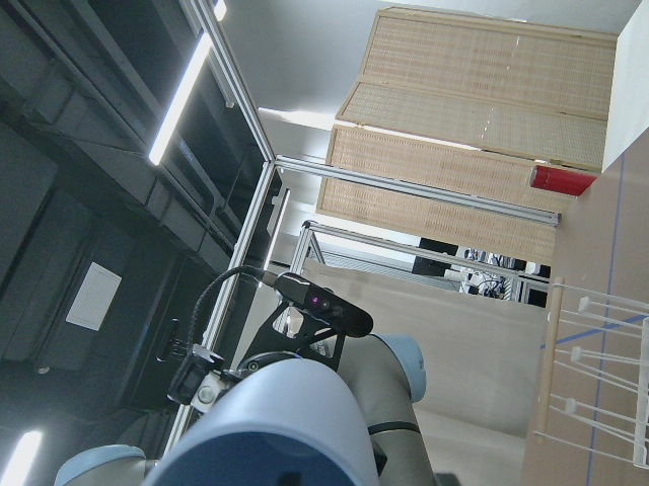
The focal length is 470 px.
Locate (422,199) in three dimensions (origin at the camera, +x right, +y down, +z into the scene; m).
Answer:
(0.403, -0.171, 1.931)

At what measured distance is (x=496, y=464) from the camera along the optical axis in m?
1.666

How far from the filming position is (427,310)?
1.918 metres

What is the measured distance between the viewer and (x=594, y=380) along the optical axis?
36.09 inches

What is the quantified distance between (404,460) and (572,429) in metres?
0.739

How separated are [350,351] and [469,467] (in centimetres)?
143.4

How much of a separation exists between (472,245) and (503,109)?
2.111ft

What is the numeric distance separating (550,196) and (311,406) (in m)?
1.839

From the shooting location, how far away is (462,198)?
4.645ft

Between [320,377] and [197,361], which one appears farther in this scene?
[197,361]

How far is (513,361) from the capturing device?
180.5cm

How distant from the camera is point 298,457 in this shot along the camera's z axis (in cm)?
23.5

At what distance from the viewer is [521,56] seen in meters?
2.136

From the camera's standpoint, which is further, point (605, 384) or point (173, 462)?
point (605, 384)

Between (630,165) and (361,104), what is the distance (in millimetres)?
1292

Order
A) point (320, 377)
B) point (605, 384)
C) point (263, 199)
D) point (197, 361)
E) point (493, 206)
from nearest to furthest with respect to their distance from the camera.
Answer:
point (320, 377) < point (197, 361) < point (605, 384) < point (493, 206) < point (263, 199)

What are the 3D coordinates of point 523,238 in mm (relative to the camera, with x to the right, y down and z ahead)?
(782, -11, 1839)

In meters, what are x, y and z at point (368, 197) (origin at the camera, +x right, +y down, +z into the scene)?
(0.184, -0.183, 1.966)

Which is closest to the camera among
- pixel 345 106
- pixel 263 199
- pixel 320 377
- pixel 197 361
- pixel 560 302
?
pixel 320 377

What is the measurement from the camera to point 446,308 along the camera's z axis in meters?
1.910

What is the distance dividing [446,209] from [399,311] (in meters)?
0.464

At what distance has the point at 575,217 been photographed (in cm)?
125.8

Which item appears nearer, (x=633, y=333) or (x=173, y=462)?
(x=173, y=462)
